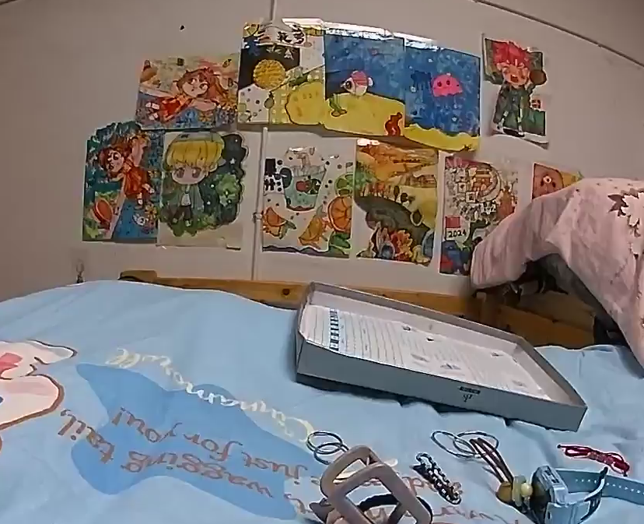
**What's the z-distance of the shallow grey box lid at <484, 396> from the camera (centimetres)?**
47.9

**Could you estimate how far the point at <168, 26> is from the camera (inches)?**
54.8

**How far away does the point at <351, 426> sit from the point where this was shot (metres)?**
0.421

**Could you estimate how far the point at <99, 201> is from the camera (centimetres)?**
138.9

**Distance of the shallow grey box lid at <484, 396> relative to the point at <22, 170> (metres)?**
1.526

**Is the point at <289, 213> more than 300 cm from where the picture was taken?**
no

